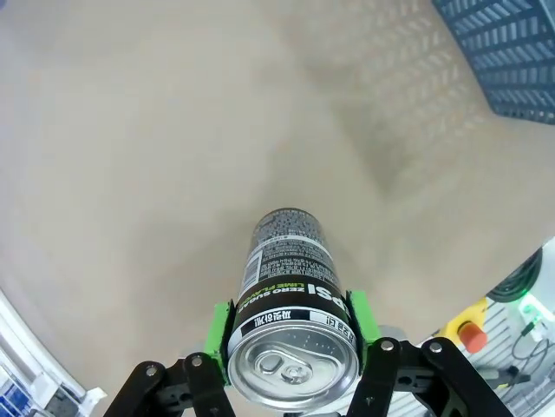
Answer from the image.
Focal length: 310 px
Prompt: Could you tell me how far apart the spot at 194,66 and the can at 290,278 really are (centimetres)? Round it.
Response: Approximately 19cm.

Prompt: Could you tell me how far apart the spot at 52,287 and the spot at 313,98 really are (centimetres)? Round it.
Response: Approximately 33cm.

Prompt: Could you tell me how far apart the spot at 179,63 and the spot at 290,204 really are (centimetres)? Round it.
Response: Approximately 15cm.

